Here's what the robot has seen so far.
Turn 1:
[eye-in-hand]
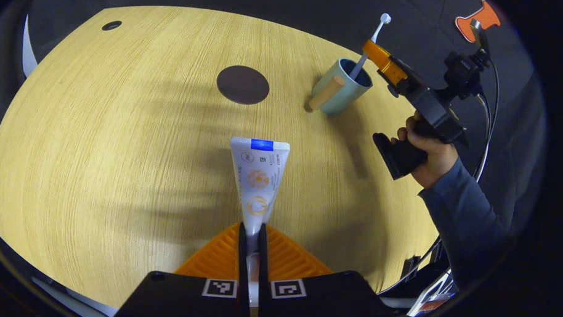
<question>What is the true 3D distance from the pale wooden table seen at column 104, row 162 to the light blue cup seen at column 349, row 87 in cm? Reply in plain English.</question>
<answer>Straight-line distance, the pale wooden table seen at column 104, row 162 to the light blue cup seen at column 349, row 87: 36.2 centimetres.</answer>
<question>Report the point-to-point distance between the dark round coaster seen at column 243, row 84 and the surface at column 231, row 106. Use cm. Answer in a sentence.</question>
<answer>The distance from the dark round coaster seen at column 243, row 84 to the surface at column 231, row 106 is 5.3 centimetres.</answer>
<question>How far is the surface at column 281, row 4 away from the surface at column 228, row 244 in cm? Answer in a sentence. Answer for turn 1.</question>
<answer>The 3D distance between the surface at column 281, row 4 and the surface at column 228, row 244 comes to 58.4 centimetres.</answer>
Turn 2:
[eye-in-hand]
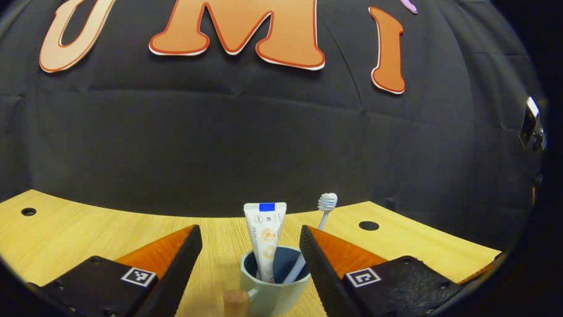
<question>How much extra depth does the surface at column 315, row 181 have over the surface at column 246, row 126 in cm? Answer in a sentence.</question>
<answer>Relative to the surface at column 246, row 126, the surface at column 315, row 181 is further back by 13.8 centimetres.</answer>
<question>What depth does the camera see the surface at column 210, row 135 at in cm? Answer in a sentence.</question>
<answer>The camera sees the surface at column 210, row 135 at a depth of 41.9 centimetres.</answer>
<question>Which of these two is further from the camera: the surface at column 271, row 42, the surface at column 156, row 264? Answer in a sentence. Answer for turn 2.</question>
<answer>Between the surface at column 271, row 42 and the surface at column 156, row 264, the more distant from the lens is the surface at column 271, row 42.</answer>
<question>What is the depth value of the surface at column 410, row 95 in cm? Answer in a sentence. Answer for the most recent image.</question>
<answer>The distance from the camera to the surface at column 410, row 95 is 63.7 centimetres.</answer>
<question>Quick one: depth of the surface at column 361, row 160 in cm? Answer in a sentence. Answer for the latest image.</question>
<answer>By my estimate, the surface at column 361, row 160 is 63.4 centimetres from the camera.</answer>
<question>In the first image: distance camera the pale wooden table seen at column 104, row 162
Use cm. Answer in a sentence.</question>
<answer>In camera coordinates, the pale wooden table seen at column 104, row 162 has a depth of 16.3 centimetres.</answer>
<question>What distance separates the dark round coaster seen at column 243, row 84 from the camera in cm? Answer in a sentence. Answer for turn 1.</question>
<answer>From the lens, the dark round coaster seen at column 243, row 84 is about 28.2 centimetres away.</answer>
